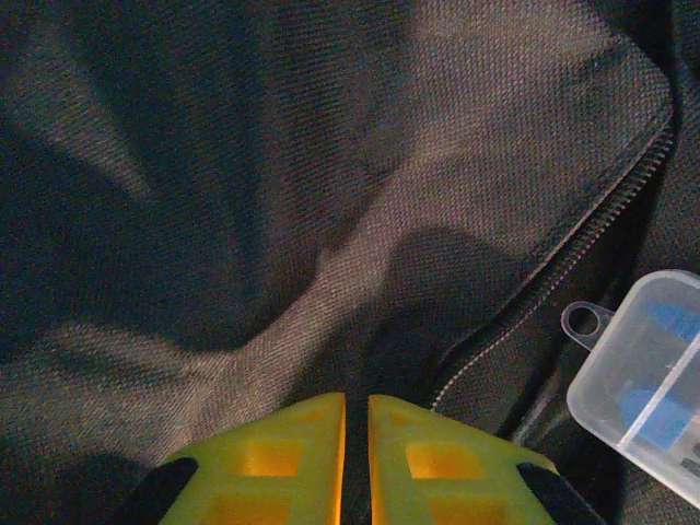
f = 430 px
Is the zipper at (x=552, y=276) less than 11 centimetres away from the gripper tips or not? True or false? Answer: True
